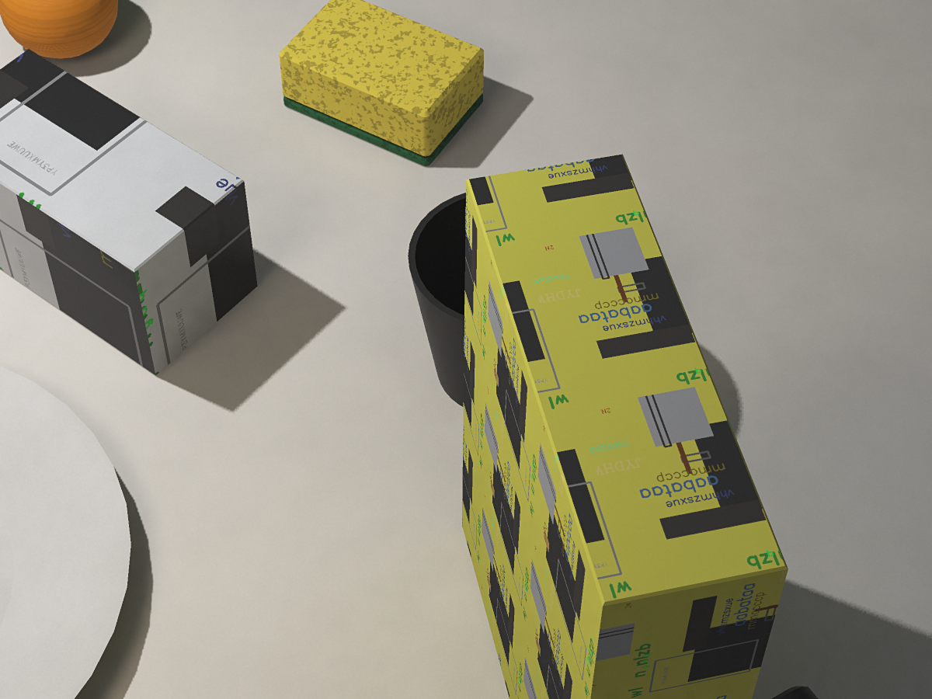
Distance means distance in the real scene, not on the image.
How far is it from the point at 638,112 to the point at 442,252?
0.611ft

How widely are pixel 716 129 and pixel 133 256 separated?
0.322m

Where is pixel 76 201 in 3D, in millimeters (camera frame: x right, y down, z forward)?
(-171, -65, 795)

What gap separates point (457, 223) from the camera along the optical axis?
79.9 centimetres

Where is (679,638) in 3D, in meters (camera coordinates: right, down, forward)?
(0.063, 0.085, 0.533)

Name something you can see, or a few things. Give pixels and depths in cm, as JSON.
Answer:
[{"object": "box", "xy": [116, 216], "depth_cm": 78.9}]

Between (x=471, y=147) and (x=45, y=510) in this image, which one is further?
(x=471, y=147)

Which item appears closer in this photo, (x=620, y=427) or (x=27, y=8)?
(x=620, y=427)

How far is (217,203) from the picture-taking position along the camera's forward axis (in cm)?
79.6

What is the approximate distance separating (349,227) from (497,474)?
0.262 m

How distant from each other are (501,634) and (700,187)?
0.289 m

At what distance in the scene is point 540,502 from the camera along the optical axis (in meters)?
0.578

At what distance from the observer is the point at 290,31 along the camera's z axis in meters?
0.974

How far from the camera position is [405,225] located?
88.7cm

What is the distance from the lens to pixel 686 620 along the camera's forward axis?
0.526 metres

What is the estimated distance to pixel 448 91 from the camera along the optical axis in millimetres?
895

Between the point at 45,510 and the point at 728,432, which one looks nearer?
the point at 728,432

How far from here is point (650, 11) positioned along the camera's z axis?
0.987m
